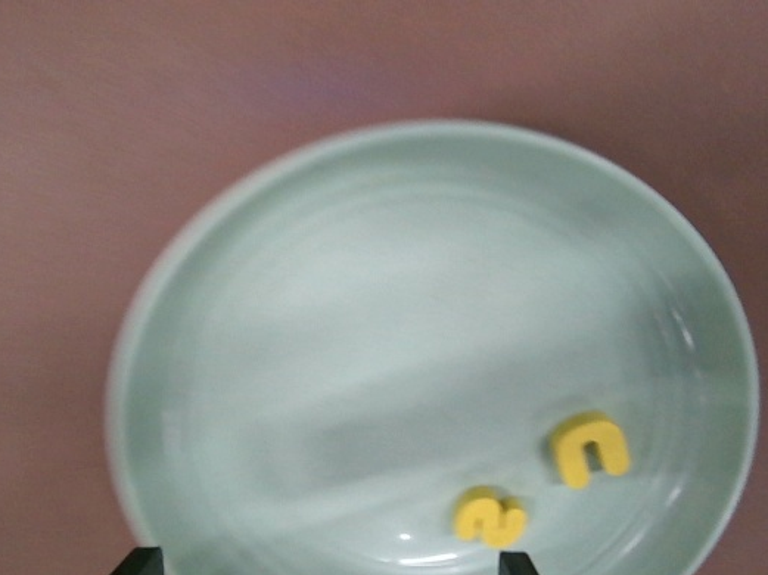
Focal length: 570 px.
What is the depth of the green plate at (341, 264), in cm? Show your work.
Real size ≈ 19.5 cm
Edges: (136, 531), (727, 278)
Size in the image = √((727 - 136)² + (531 - 278)²) = 643 px
Depth = focal length × real size / size in the image = 570 × 19.5 / 643 = 17.3 cm
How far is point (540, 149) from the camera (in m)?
0.14
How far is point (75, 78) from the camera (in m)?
0.17
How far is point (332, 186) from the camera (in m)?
0.16
